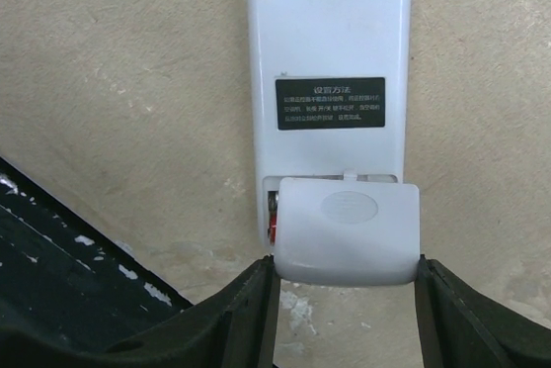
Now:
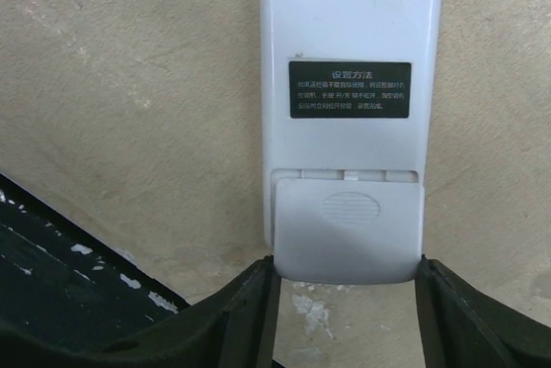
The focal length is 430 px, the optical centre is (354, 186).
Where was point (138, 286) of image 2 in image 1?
[135, 277]
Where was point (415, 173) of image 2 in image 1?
[395, 178]
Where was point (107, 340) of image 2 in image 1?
[103, 328]
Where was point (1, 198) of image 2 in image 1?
[14, 190]
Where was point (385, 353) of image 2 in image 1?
[365, 351]
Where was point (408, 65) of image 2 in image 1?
[382, 80]
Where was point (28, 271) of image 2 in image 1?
[34, 259]
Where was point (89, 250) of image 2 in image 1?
[91, 242]
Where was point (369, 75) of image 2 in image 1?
[348, 90]
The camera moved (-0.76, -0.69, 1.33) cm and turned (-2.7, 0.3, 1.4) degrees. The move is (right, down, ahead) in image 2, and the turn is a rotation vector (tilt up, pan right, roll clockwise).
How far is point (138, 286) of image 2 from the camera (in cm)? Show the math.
Same point in image 1: (135, 277)
Lens distortion: small
Without the rotation = (135, 277) rotated by (2.7, -0.3, -1.4) degrees = (136, 262)
Shift in y = 262 − 286 = -24 px
Pixels from centre = 262 − 186 = 76 px
Depth = (focal length × move down − pixels from centre × move ahead) ÷ shift = (430 × (-0.69) − 76 × 1.33) ÷ (-24) = (-296.7 − 101.08) ÷ (-24) = -397.78 ÷ (-24) = 16.6 cm
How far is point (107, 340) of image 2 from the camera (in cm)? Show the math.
Same point in image 1: (103, 328)
Lens distortion: small
Without the rotation = (103, 328) rotated by (2.7, -0.3, -1.4) degrees = (107, 312)
Shift in y = 312 − 340 = -28 px
Pixels from centre = 312 − 186 = 126 px
Depth = (focal length × move down − pixels from centre × move ahead) ÷ shift = (430 × (-0.69) − 126 × 1.33) ÷ (-28) = (-296.7 − 167.58) ÷ (-28) = -464.28 ÷ (-28) = 16.6 cm
